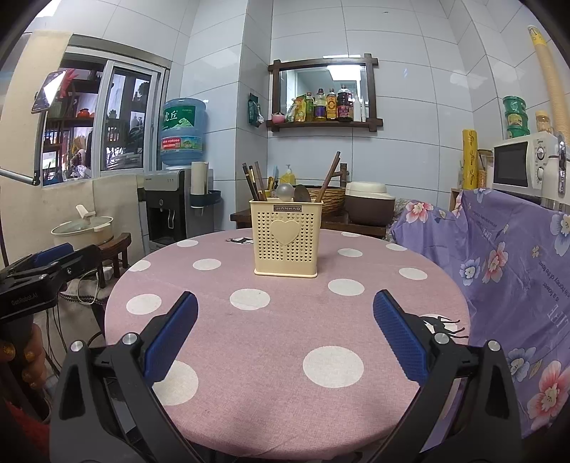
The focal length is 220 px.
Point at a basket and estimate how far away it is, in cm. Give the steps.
Location: (285, 229)
Opposite edges: (253, 235), (318, 239)
Size in pixels = √((318 − 253)² + (239 − 235)²) = 65 px
Physical size ≈ 13.0 cm
Depth = focal length × physical size ÷ size in pixels = 220 × 13.0 ÷ 65 = 44.0 cm
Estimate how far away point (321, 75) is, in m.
1.227
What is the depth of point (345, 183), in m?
1.287
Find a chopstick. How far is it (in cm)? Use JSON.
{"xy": [321, 195], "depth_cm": 43.8}
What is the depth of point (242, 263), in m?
0.514
